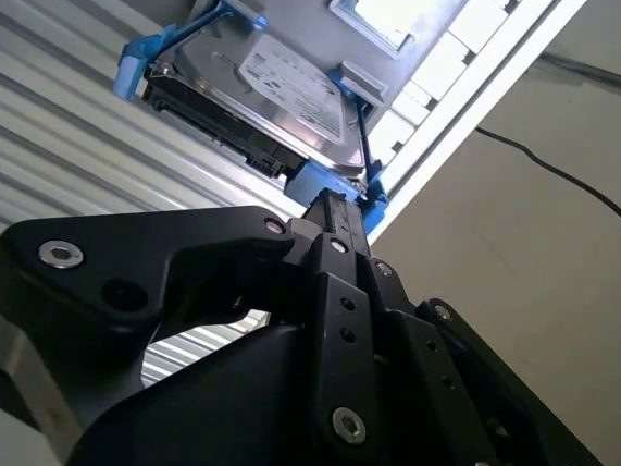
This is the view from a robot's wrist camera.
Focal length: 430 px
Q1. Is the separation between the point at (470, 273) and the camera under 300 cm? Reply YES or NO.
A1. YES

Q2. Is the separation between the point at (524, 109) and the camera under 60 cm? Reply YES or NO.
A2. NO

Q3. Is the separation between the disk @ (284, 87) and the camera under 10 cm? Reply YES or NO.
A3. NO

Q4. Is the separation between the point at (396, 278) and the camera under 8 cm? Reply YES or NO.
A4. NO

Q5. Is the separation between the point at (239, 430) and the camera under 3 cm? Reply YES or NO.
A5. NO

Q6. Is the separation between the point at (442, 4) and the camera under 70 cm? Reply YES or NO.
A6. YES

